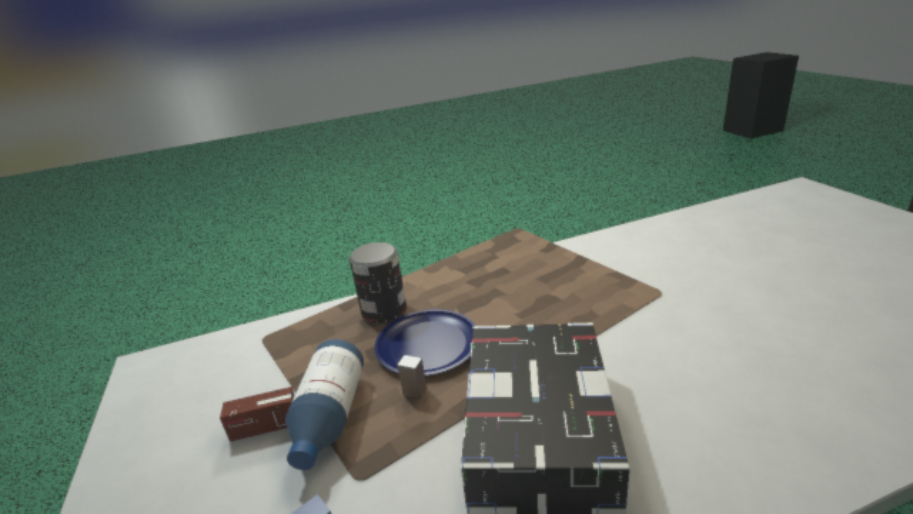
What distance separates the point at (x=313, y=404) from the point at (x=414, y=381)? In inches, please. 5.0
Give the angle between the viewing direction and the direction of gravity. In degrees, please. 62
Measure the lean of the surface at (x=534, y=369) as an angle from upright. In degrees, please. 90
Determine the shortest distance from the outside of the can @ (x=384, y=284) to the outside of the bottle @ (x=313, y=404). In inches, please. 4.6
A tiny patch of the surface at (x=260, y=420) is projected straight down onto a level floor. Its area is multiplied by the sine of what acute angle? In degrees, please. 0
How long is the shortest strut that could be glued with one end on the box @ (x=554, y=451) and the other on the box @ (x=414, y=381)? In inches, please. 2.5
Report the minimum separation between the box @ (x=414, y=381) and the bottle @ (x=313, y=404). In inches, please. 2.1
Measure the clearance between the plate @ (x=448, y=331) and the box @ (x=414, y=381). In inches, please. 0.3
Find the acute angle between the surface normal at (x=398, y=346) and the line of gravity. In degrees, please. 1
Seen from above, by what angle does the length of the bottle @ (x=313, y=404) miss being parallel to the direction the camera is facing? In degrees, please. 6
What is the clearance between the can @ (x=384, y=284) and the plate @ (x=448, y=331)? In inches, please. 0.4
